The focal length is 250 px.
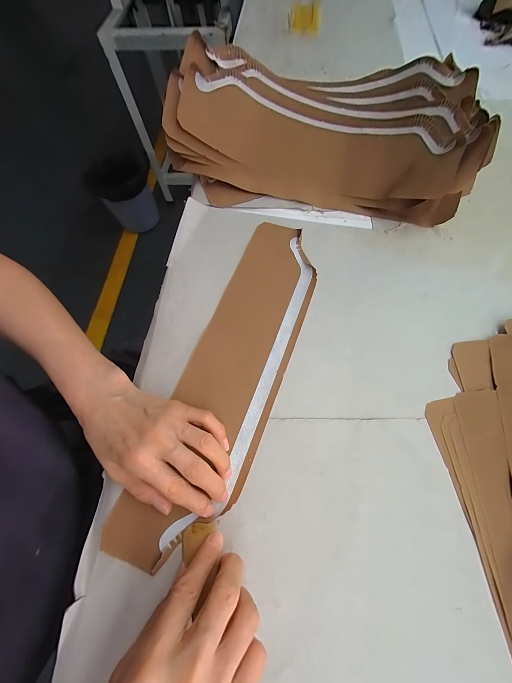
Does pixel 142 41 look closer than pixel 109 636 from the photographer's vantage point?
No

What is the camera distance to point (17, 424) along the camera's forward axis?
226mm

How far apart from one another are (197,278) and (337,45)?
3.063 ft

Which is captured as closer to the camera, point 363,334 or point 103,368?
point 103,368

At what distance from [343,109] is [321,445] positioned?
483mm

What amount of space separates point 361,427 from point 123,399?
0.787 feet

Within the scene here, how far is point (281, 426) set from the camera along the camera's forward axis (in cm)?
26.4

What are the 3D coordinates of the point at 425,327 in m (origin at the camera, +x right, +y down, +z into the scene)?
(0.212, -0.016, 0.305)

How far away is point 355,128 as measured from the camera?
1.221 feet

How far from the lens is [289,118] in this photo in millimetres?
399

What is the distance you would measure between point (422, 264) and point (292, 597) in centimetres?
40.0

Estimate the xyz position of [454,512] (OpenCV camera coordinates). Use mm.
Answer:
(190, 164, 230)

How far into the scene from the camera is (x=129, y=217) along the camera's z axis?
4.550 ft

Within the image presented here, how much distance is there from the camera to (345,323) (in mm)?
316

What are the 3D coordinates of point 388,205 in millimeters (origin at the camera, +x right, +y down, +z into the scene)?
(190, -193, 355)

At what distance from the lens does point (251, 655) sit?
0.535 ft

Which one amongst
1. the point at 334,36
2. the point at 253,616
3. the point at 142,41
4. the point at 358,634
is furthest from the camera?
the point at 142,41

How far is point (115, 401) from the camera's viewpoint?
24.4cm

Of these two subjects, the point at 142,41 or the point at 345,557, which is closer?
the point at 345,557

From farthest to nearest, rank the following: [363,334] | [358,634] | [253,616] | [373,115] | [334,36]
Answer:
[334,36]
[373,115]
[363,334]
[358,634]
[253,616]

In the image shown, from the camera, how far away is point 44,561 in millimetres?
221

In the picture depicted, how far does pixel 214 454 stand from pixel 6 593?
6.58 inches

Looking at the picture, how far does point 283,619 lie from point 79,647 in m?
0.163
